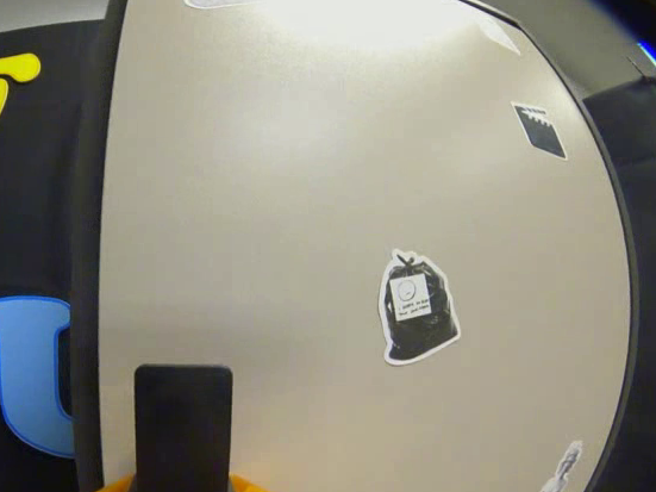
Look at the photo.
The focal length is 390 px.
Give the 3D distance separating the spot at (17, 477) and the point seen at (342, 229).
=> 25.2 inches
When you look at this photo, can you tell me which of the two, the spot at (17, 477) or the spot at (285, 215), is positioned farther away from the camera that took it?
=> The spot at (17, 477)
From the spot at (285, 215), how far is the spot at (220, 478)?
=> 5.0 inches
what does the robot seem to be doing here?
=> it's facing a big flat panel up close, maybe to open or move it, but the exact task isn't clear.
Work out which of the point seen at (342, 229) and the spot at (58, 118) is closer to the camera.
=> The point seen at (342, 229)
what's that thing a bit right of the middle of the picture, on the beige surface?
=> it's a sticker that looks like a tied black trash bag with a little face note on it.
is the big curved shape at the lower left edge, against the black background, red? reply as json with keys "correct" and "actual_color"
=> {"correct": false, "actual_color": "blue"}
